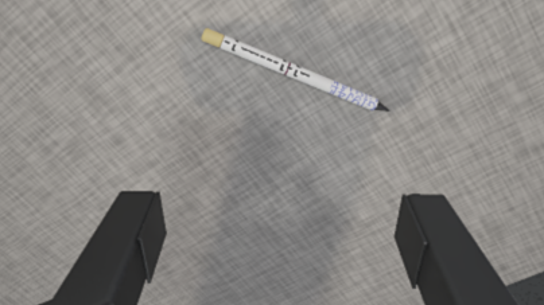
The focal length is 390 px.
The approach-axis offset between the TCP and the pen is 169 millimetres.
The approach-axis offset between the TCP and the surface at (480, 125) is 172 millimetres.
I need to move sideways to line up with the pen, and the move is 11 millimetres to the right.
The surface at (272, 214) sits 234 millimetres from the gripper's fingertips.
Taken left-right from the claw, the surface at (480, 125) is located 146 millimetres to the right.
